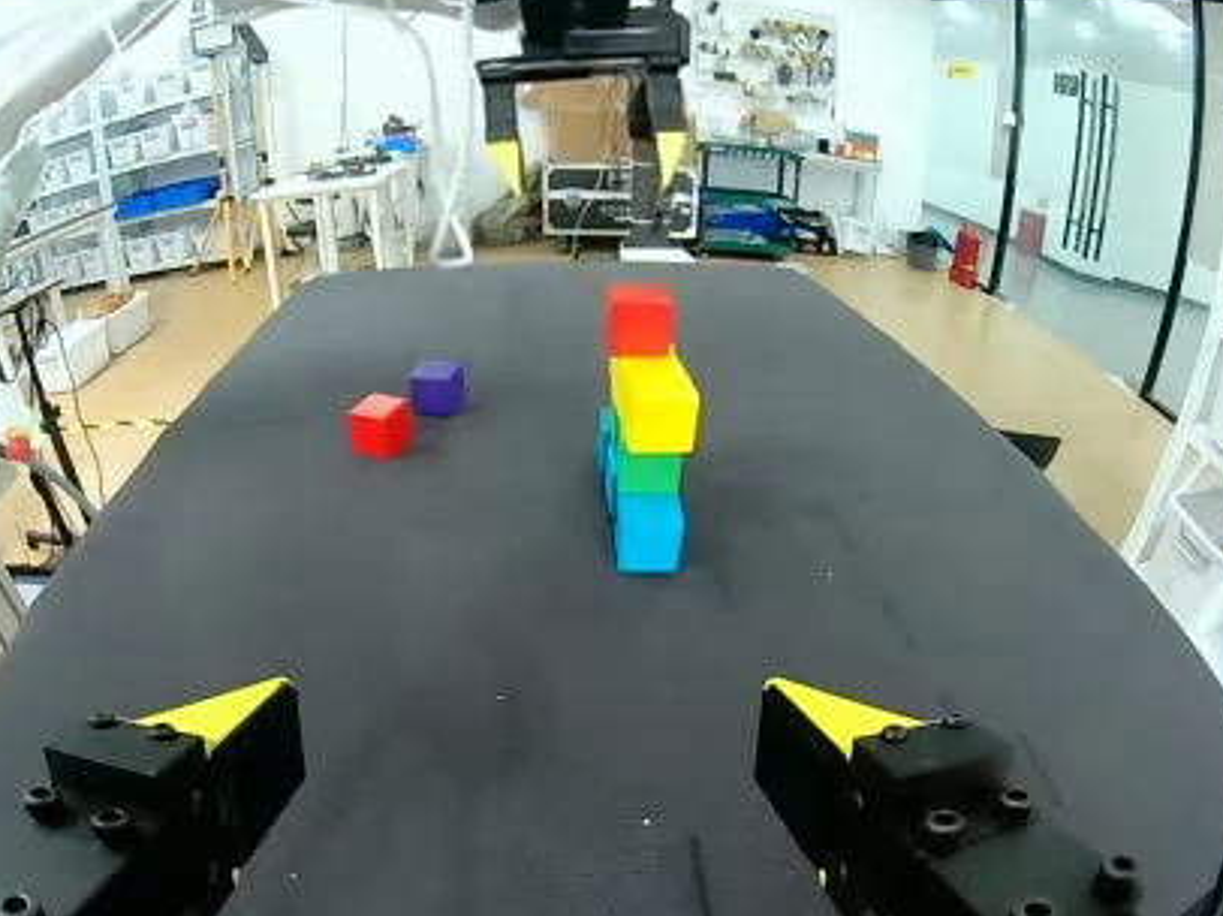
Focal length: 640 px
**Quick one: the red cube seen at (375, 420) or the yellow cube seen at (658, 399), which is farther out from the camera?**
The red cube

**Would you mind estimating how wide the yellow cube seen at (658, 399) is?**
0.036 m

**The red cube seen at (375, 420) from the yellow cube seen at (658, 399), distance?**
0.194 m

**How much distance separates the camera from the small purple cube seen at (435, 381)?**
0.441 m

